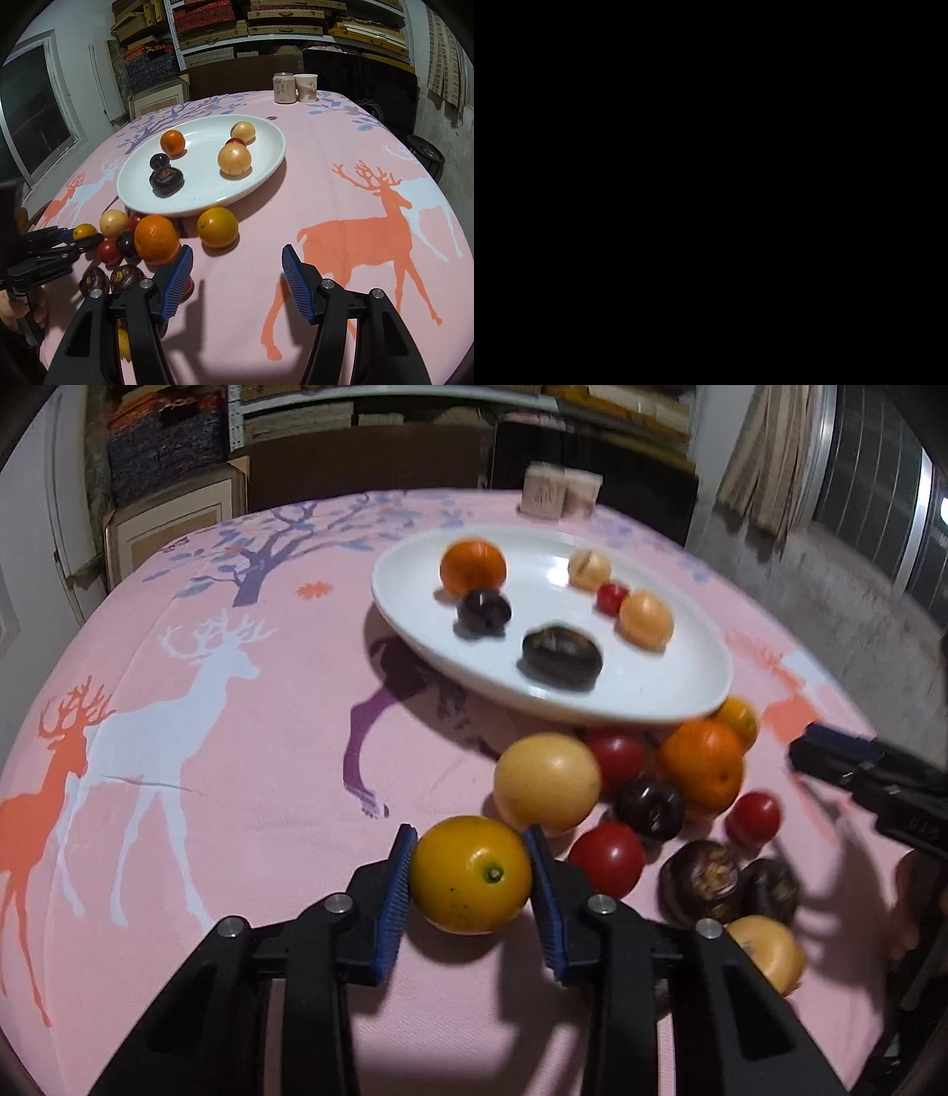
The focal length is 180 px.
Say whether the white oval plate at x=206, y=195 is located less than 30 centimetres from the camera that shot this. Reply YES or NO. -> YES
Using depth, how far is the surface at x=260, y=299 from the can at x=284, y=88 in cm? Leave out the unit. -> 50
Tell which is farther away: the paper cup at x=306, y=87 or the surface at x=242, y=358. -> paper cup at x=306, y=87
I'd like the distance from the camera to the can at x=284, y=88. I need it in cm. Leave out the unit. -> 42
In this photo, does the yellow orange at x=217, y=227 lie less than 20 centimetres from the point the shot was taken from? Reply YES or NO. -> YES
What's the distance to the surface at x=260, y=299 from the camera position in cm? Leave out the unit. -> 13
